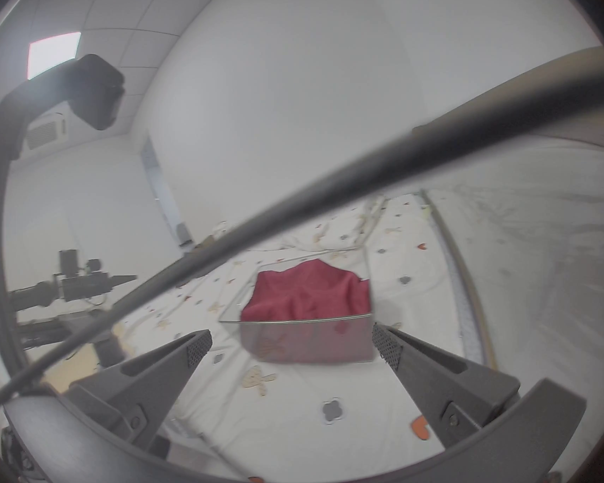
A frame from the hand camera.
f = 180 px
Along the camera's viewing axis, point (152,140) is 80.0 inches out.
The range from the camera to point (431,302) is 14.3 inches.
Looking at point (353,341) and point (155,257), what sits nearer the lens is point (353,341).
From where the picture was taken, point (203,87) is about 51.8 inches away.
